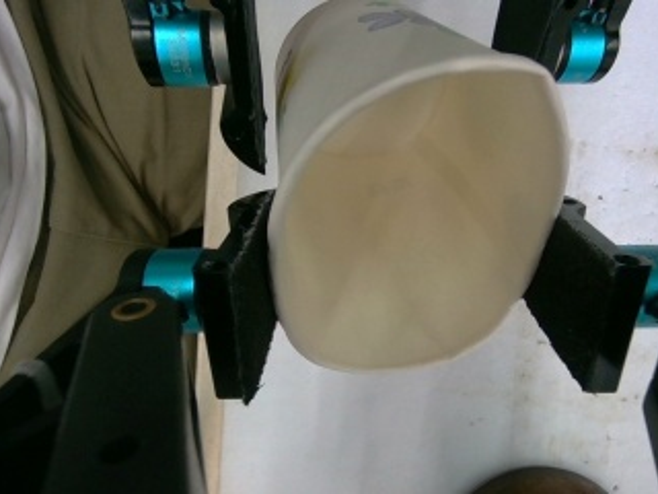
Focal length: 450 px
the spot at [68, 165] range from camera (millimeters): 294
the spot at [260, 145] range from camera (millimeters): 106
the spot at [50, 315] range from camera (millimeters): 298
